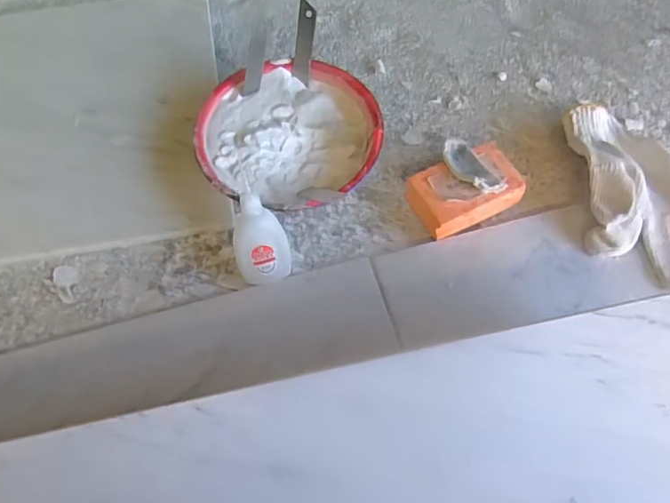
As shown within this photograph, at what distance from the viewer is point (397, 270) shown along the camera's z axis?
0.461 meters

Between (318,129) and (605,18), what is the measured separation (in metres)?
0.364

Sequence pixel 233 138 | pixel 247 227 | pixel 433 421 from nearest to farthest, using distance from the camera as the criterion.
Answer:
pixel 433 421, pixel 247 227, pixel 233 138

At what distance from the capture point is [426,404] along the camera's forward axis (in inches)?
13.95

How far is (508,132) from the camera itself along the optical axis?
21.15 inches

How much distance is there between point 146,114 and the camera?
52.2cm

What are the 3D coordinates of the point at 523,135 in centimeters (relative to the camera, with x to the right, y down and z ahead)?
(18.9, -11.6, 53.7)

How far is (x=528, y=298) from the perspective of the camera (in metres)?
0.451

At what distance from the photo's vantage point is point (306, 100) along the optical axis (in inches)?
20.01

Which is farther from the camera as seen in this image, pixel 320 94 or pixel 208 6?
pixel 208 6

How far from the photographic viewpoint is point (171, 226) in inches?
19.09

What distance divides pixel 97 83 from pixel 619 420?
0.540 meters

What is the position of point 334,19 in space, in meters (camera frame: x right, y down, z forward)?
(-0.001, -0.260, 0.601)

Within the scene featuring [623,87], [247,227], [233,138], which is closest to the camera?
[247,227]

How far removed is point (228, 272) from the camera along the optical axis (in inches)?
18.59

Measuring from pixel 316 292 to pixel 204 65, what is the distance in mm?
279

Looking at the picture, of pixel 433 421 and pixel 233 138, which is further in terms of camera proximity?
pixel 233 138

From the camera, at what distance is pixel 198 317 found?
1.416 ft

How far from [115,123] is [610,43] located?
0.526 metres

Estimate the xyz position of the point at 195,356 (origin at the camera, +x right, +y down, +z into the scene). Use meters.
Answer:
(-0.112, 0.084, 0.427)

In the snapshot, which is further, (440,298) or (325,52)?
(325,52)

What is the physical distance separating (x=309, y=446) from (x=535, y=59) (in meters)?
0.468

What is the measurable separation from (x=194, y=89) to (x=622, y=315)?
0.435 meters
